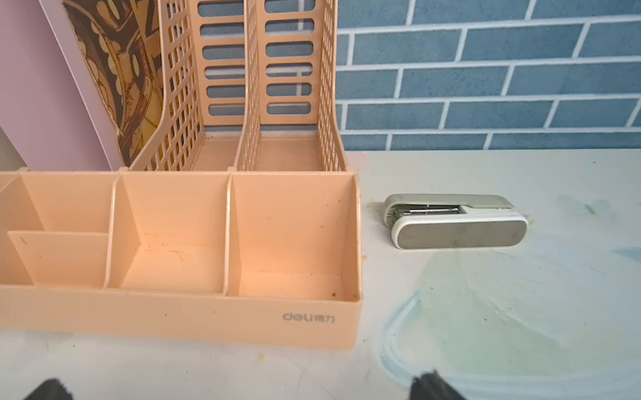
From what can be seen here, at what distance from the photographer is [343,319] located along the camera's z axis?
9.25 inches

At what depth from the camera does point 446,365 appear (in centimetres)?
26.0

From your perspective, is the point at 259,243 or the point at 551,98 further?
the point at 551,98

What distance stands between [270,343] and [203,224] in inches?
3.63

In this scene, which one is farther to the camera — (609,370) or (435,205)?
(435,205)

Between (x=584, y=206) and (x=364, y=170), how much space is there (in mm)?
206

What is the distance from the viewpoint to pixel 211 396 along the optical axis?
0.725ft

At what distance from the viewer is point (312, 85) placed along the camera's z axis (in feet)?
1.515

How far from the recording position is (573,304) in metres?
0.315

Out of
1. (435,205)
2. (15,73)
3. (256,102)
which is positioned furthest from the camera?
(256,102)

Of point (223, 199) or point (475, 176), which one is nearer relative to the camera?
point (223, 199)

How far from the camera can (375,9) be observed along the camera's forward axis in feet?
1.385

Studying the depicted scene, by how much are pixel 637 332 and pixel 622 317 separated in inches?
0.44

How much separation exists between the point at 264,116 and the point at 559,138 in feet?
1.234

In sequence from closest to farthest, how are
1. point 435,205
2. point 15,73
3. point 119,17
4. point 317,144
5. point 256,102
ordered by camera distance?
point 15,73
point 119,17
point 435,205
point 256,102
point 317,144

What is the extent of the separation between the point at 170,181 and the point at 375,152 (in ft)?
0.984

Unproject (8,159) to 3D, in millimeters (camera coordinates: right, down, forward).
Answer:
(-268, -32, 257)

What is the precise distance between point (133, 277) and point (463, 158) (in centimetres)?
40.5

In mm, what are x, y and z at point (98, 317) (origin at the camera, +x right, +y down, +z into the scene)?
(-152, 76, 224)

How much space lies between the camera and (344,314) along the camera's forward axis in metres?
0.233

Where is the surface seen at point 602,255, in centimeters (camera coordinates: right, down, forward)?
(22.5, 4.1, 36.2)

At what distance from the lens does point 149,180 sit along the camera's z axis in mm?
240

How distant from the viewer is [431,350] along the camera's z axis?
267 mm
